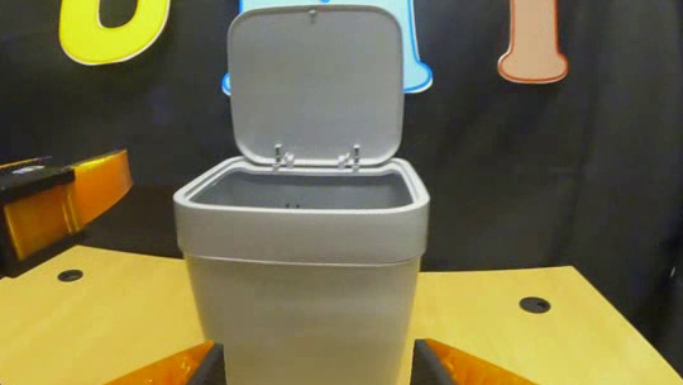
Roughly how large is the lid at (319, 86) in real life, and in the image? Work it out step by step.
Physical size ≈ 19.0 cm
Edges: (230, 86), (402, 86)
Apparent size = 402 - 230 = 172 px
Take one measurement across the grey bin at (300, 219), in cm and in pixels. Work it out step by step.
Physical size ≈ 17.6 cm
Edges: (176, 217), (426, 217)
Apparent size = 426 - 176 = 250 px
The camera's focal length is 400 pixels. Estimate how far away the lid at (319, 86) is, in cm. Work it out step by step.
Distance from the camera = focal length * physical size / apparent size = 400 * 19.0 / 172 = 44.2 cm
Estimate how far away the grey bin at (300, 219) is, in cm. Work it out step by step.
Distance from the camera = focal length * physical size / apparent size = 400 * 17.6 / 250 = 28.2 cm
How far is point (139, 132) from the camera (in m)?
0.694
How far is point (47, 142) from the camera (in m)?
0.713
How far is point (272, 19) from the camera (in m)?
0.399
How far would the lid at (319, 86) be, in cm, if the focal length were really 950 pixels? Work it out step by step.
Distance from the camera = focal length * physical size / apparent size = 950 * 19.0 / 172 = 104.9 cm
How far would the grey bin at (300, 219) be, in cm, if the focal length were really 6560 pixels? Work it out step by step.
Distance from the camera = focal length * physical size / apparent size = 6560 * 17.6 / 250 = 461.8 cm
